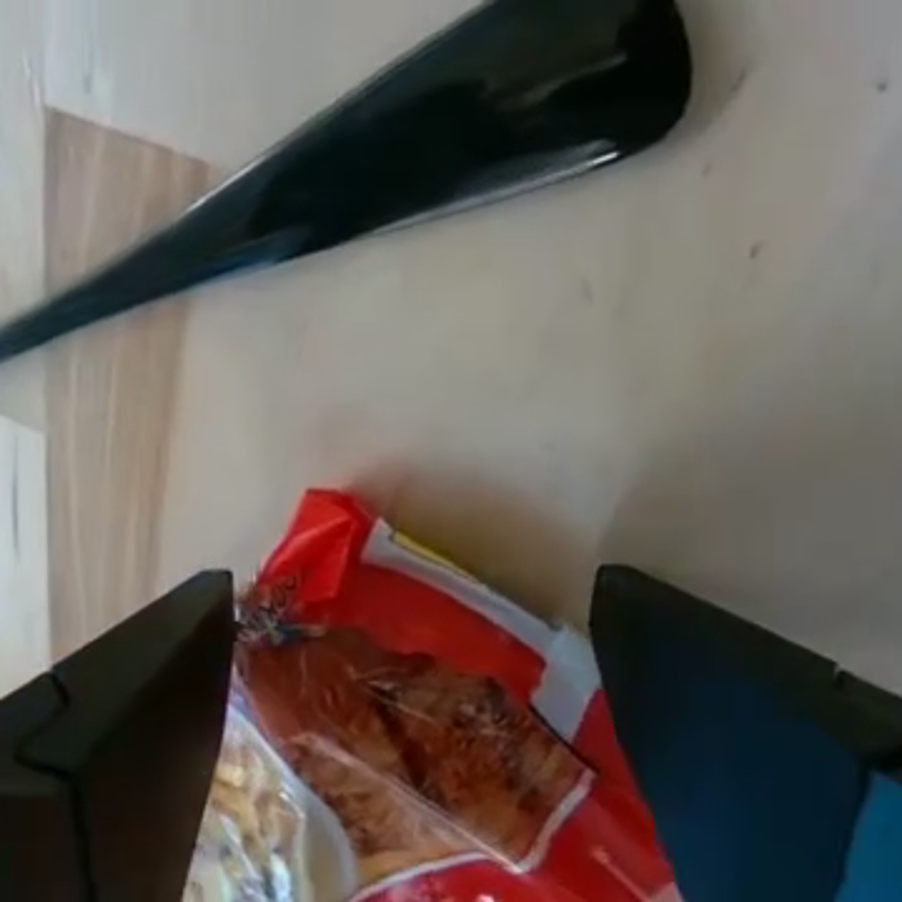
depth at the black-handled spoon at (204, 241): 9.8 centimeters
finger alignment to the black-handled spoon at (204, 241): left 2.7 centimeters / up 4.6 centimeters
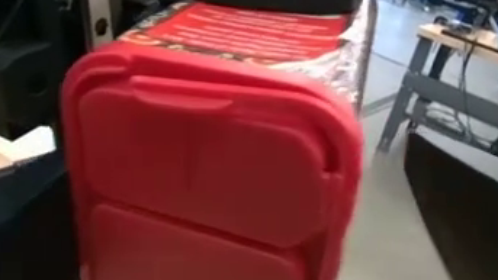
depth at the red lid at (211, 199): 7.5 centimeters
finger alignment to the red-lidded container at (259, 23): left 0.3 centimeters / up 3.2 centimeters
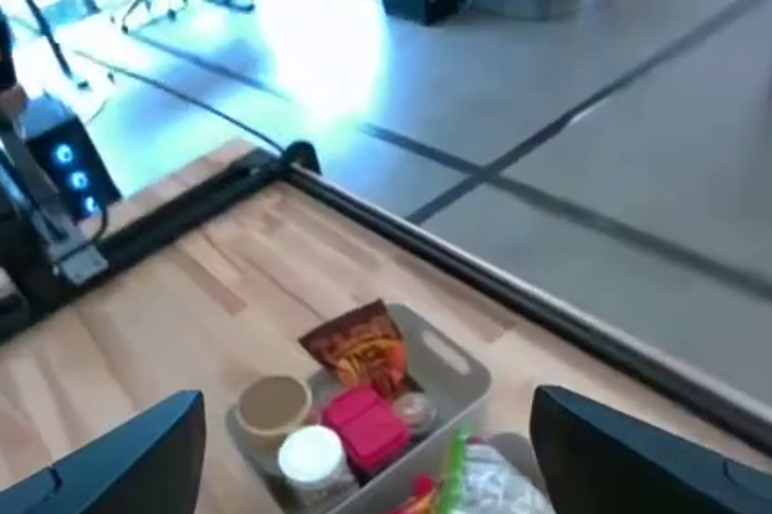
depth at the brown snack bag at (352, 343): 49.3 centimeters
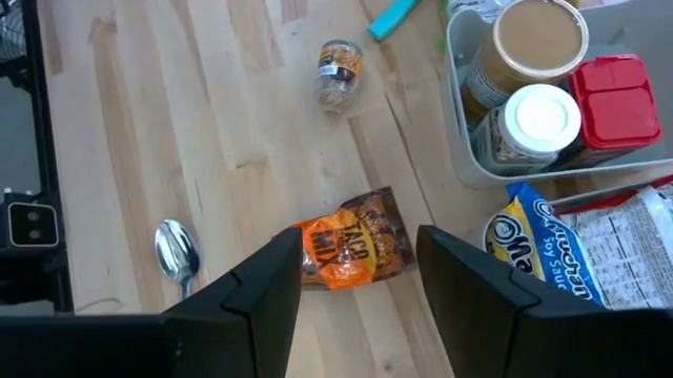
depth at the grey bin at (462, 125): 24.4 centimeters
